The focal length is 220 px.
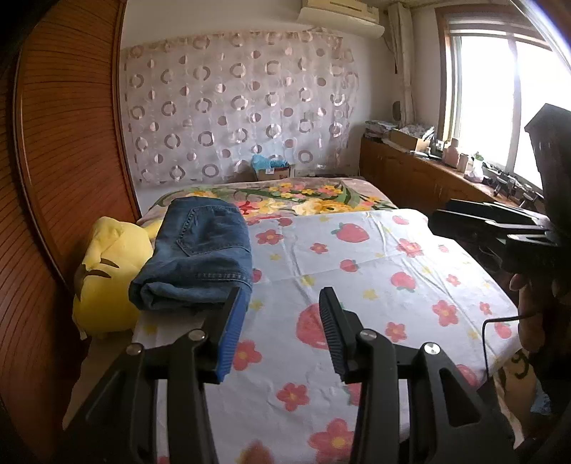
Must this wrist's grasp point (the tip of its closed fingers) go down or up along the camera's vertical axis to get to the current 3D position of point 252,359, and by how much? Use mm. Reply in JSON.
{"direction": "down", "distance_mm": 108}

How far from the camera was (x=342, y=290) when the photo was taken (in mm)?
319

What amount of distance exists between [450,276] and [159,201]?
4.527 ft

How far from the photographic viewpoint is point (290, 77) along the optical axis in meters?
1.592

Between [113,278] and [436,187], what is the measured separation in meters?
1.812

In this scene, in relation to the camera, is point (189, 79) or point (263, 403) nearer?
point (263, 403)

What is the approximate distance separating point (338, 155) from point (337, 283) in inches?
79.70

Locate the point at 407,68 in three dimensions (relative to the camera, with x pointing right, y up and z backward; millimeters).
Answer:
(1188, 1614, -1373)

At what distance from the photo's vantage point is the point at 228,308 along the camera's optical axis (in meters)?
0.095

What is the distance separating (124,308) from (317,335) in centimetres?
45.0

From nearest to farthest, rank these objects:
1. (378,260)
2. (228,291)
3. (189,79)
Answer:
(228,291), (378,260), (189,79)

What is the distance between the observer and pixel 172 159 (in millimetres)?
1749

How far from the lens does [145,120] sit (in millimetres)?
1468

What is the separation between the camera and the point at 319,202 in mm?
1218

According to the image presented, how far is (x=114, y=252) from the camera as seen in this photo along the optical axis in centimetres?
47.1

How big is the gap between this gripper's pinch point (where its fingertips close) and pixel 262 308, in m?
0.177

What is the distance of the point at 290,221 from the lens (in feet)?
1.609

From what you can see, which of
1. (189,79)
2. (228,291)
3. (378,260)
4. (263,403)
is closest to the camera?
(263,403)

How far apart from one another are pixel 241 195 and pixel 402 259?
3.472 ft

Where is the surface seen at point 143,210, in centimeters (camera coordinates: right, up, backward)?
(-144.0, 27.5, -191.7)

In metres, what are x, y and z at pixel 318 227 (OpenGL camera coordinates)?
(0.075, 0.020, -0.469)

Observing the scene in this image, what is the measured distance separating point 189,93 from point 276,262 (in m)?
1.864

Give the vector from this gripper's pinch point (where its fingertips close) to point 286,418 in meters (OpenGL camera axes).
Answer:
(0.003, -0.150, -0.036)

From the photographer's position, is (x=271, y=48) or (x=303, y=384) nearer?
(x=303, y=384)

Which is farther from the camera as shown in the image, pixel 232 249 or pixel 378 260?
pixel 378 260

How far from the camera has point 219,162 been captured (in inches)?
74.52

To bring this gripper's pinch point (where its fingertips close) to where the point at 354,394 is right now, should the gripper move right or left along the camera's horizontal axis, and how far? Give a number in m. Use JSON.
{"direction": "right", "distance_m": 0.078}
